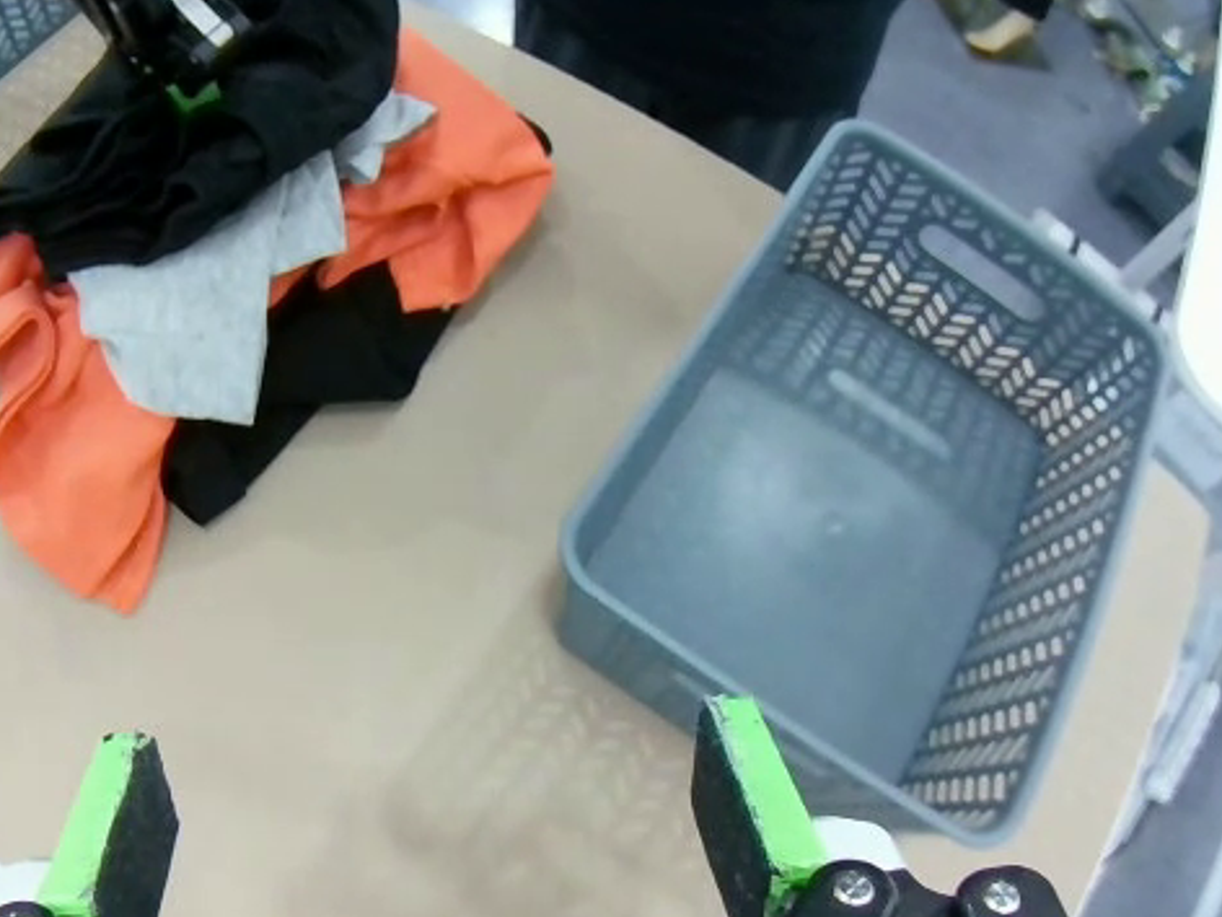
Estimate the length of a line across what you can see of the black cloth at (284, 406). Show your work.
Real span ≈ 16.0 cm
Opposite edges: (181, 510), (397, 294)
Span in pixels = √((397 - 181)² + (510 - 294)²) = 305 px
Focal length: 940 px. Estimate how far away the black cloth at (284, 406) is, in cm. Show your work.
Depth = focal length × real span / span in pixels = 940 × 16.0 / 305 = 49.3 cm
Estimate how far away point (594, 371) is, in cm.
52.2
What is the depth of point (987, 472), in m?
0.51
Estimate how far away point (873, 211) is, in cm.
48.1
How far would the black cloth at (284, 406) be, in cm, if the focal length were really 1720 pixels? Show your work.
Depth = focal length × real span / span in pixels = 1720 × 16.0 / 305 = 90.2 cm
